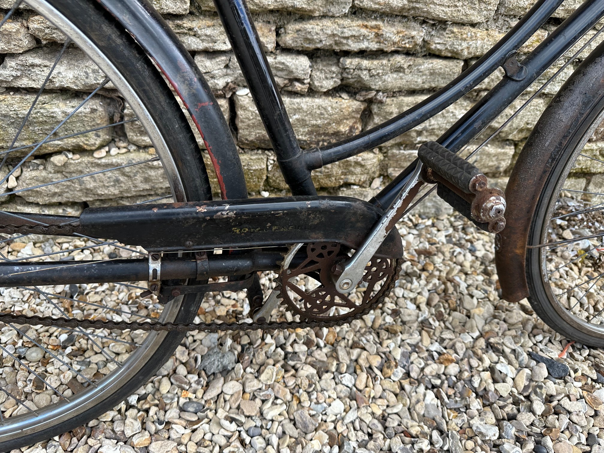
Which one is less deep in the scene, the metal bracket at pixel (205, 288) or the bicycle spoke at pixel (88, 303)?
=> Of the metal bracket at pixel (205, 288) and the bicycle spoke at pixel (88, 303), the camera is closer to the metal bracket.
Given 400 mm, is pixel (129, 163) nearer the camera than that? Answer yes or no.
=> No
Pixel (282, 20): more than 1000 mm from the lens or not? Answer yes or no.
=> No
